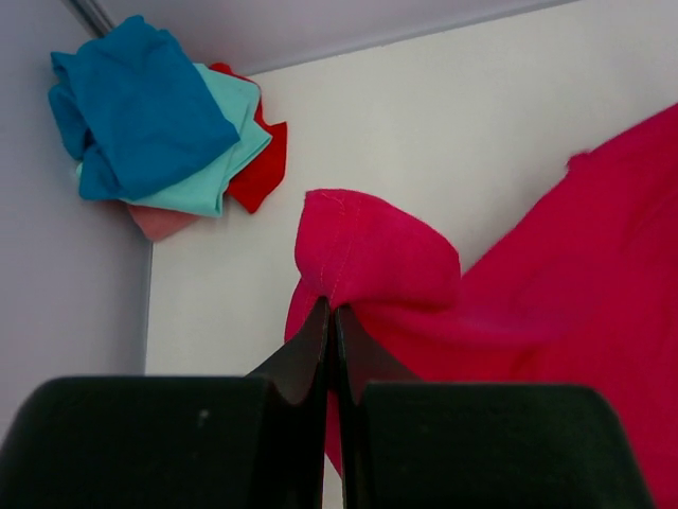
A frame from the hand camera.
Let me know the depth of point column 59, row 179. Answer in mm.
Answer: About 469mm.
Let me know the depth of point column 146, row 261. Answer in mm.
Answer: About 572mm.
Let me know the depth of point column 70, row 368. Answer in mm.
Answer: About 429mm.
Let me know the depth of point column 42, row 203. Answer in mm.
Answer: About 437mm.
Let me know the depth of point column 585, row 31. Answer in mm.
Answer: About 600mm.
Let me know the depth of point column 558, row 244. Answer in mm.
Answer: About 387mm.
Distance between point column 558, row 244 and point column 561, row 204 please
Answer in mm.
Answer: About 41mm.
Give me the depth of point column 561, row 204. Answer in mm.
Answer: About 397mm.
